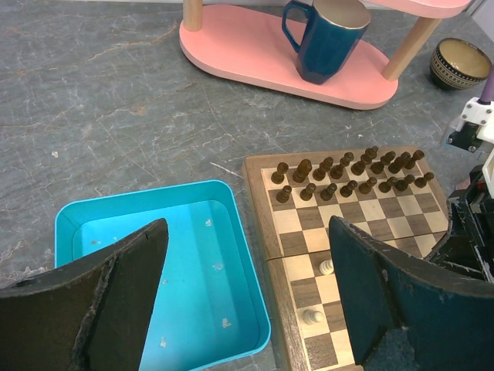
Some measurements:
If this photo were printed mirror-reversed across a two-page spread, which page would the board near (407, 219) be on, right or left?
Left.

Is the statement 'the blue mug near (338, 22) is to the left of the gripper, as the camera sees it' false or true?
False.

